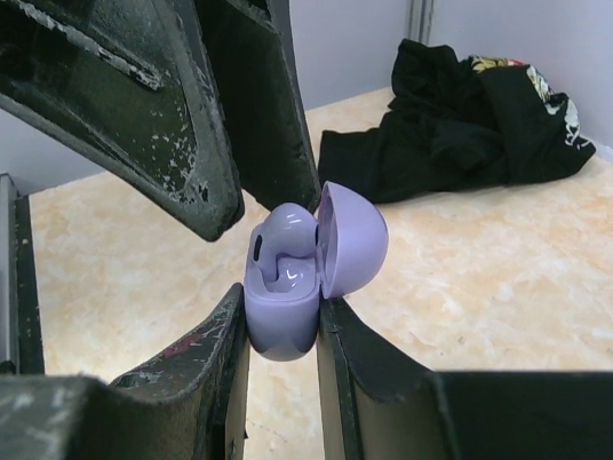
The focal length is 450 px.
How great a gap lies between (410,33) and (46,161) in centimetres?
66.5

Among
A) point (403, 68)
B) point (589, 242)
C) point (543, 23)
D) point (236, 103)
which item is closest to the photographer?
point (236, 103)

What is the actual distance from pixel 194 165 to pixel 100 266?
45.0 cm

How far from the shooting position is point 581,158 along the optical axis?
1.845 ft

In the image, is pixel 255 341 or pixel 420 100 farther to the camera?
pixel 420 100

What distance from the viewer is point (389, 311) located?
0.426m

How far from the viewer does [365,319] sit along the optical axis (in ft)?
1.380

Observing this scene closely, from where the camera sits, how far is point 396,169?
0.566m

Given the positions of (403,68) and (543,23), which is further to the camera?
(403,68)

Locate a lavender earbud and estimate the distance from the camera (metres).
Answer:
[281,243], 0.124 metres

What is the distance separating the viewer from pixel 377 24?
0.800 m

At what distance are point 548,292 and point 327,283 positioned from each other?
15.46 inches

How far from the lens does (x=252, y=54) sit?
0.134 meters

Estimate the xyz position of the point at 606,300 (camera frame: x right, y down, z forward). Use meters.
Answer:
(0.283, 0.066, 0.422)

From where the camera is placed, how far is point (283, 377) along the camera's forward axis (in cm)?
37.9

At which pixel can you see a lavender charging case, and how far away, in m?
(284, 309), 0.112 m

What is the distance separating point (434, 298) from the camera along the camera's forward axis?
1.429 feet

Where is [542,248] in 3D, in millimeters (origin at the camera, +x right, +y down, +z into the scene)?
(252, 20, 478)

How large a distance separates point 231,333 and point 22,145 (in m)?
0.686
